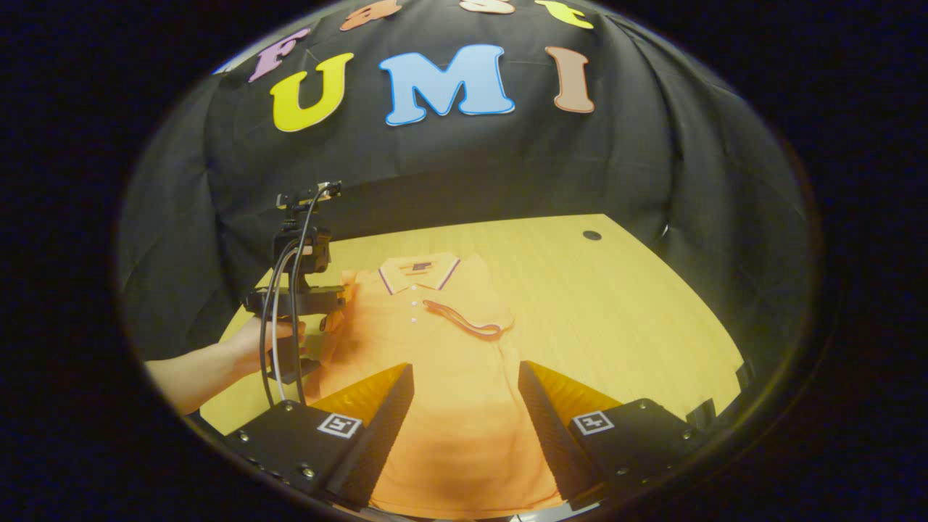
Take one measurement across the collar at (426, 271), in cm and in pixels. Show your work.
Physical span ≈ 15.3 cm
Edge pixels: (381, 277), (454, 269)
Apparent span = √((454 - 381)² + (277 - 269)²) = 73 px
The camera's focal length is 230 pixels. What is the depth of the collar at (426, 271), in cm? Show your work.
Distance from the camera = focal length · physical span / apparent span = 230 · 15.3 / 73 = 48.2 cm
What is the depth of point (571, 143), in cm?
54.7
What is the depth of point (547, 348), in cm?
30.5
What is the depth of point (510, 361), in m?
0.288
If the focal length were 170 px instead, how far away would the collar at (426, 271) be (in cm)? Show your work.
Distance from the camera = focal length · physical span / apparent span = 170 · 15.3 / 73 = 35.6 cm
